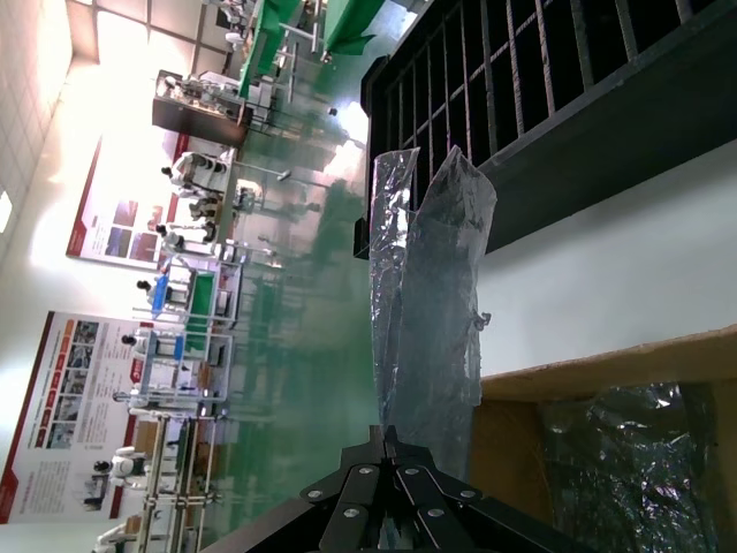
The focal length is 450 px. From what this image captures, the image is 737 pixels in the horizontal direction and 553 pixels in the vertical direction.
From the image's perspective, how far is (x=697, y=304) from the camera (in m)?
0.381

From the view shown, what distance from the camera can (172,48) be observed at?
277.05 inches

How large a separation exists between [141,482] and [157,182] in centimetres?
439.3

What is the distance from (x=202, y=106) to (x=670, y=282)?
703.5cm

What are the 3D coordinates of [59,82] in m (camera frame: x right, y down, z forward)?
(-4.577, -2.870, 6.677)

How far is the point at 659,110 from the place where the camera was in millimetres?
355

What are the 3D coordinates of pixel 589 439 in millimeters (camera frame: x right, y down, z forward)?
(208, 154, 418)

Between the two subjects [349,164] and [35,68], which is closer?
[349,164]

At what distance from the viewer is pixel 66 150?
6.719 meters

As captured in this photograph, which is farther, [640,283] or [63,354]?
[63,354]

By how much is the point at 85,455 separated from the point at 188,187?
419.7cm

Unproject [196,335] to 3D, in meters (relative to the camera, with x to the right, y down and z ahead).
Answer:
(-2.322, 0.843, 6.191)

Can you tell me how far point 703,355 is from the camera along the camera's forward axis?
0.879ft

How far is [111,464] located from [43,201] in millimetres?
3899

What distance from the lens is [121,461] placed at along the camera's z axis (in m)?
5.879

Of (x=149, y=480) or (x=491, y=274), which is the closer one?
(x=491, y=274)

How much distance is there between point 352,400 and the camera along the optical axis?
279.5 centimetres

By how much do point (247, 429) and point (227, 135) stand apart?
14.180 feet

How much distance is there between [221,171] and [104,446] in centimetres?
442.7

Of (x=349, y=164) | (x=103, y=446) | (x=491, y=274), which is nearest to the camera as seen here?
(x=491, y=274)

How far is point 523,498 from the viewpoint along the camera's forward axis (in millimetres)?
443

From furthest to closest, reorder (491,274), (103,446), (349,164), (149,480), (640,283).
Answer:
1. (103,446)
2. (149,480)
3. (349,164)
4. (491,274)
5. (640,283)

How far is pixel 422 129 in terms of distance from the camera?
62.8cm
